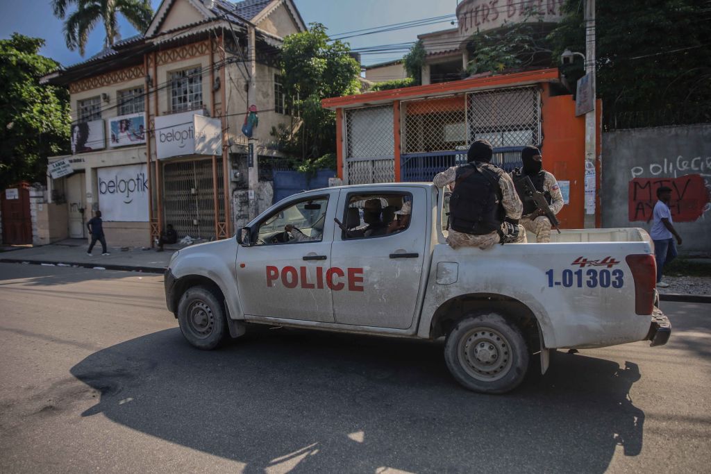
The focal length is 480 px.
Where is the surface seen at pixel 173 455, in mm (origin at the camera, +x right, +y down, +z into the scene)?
(-1141, 1370, 2979)

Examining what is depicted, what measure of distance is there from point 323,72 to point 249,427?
14.5 m

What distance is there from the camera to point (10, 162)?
2189 cm

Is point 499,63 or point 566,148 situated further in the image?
point 499,63

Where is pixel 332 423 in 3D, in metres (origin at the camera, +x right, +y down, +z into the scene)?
(-0.16, 1.32, 3.36)

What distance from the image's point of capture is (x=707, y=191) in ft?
33.0

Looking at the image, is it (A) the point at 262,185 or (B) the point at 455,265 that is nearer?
(B) the point at 455,265

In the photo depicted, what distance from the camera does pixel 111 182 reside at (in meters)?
18.6

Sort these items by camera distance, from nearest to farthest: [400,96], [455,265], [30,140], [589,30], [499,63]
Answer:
1. [455,265]
2. [589,30]
3. [400,96]
4. [499,63]
5. [30,140]

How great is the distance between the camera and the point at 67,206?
68.9ft

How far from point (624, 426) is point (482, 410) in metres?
0.93

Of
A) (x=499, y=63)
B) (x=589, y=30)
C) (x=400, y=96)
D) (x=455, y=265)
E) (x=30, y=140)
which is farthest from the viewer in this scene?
(x=30, y=140)

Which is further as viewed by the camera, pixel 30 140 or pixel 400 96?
pixel 30 140

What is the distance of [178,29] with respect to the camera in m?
15.5

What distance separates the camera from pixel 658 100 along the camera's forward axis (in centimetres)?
1170

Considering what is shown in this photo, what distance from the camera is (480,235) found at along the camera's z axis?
379 centimetres

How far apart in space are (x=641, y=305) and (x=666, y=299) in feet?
16.3

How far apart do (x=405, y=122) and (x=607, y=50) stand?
5.06 m

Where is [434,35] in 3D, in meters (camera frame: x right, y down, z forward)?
(3.23, -8.26, 19.50)

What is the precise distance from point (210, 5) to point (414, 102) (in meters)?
8.10

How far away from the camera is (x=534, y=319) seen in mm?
3832

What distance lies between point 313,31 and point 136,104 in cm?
746

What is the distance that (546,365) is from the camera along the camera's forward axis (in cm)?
368
